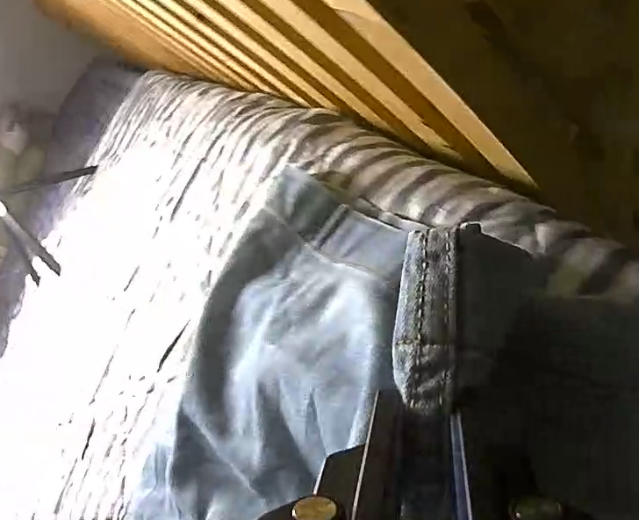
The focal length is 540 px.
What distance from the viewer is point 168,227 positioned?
47.5 centimetres

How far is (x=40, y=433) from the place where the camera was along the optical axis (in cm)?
56.2

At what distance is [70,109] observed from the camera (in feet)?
4.175

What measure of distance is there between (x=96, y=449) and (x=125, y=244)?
0.210 metres

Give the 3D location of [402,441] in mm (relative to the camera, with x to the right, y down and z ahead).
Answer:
(15, 35, 99)

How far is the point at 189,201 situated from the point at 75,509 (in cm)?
30.1

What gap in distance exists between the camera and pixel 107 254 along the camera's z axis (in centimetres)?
57.5

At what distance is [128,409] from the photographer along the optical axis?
1.332ft

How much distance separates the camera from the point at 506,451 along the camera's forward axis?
3.38 inches

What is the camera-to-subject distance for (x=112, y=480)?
1.280 feet

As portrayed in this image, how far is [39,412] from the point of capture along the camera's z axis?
1.931ft

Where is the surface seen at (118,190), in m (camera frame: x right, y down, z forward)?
(-0.249, -0.084, 0.636)

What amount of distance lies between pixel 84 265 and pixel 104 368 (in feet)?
0.671

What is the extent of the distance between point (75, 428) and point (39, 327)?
0.286 meters

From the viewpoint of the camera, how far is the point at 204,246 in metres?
0.408

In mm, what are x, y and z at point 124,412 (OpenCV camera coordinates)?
(-162, 120, 410)
